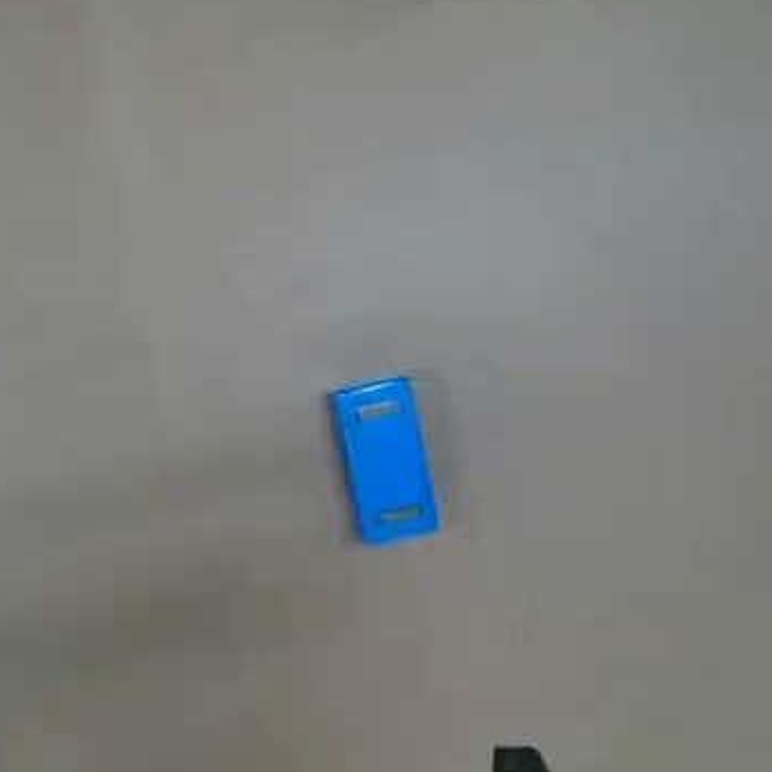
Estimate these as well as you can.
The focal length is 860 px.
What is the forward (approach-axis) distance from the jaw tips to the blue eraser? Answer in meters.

0.430 meters from the fingertips.

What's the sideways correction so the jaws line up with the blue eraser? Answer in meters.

Estimate: 0.062 meters to the right.

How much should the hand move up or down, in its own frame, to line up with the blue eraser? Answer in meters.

The blue eraser is 0.026 meters up.

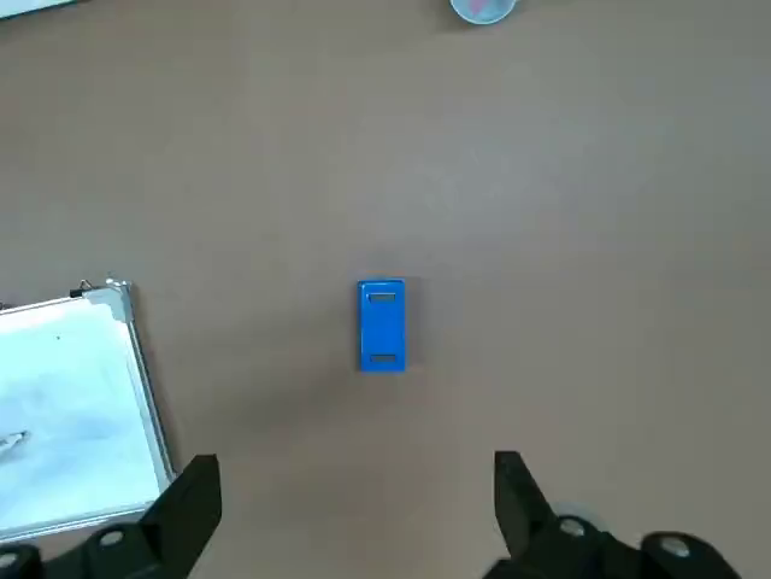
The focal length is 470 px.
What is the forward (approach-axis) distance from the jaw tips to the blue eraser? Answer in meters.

0.385 meters from the fingertips.

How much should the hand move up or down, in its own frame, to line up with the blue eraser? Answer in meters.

The blue eraser is 0.005 meters up.

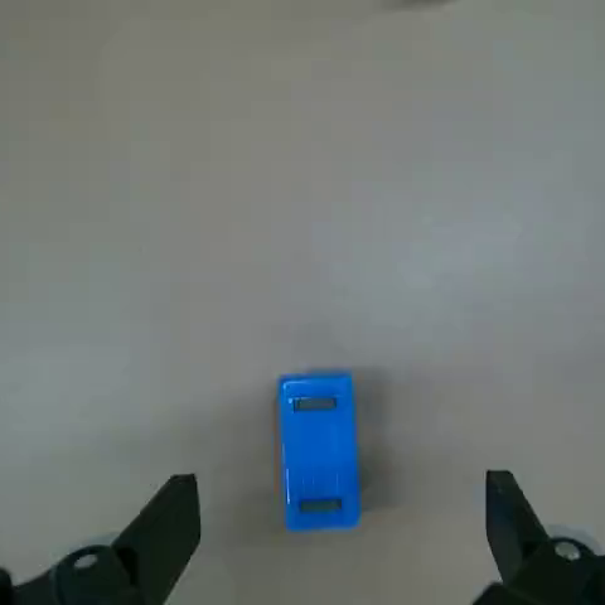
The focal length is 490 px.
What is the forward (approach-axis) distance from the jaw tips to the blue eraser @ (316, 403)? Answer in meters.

0.186 meters from the fingertips.

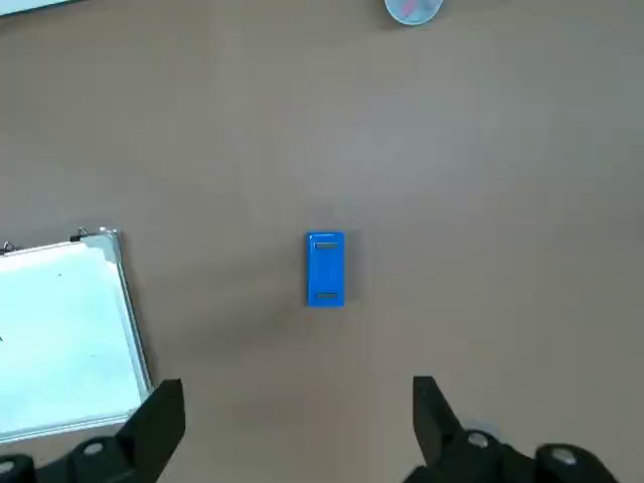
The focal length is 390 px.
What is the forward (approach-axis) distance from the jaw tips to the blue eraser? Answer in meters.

0.399 meters from the fingertips.

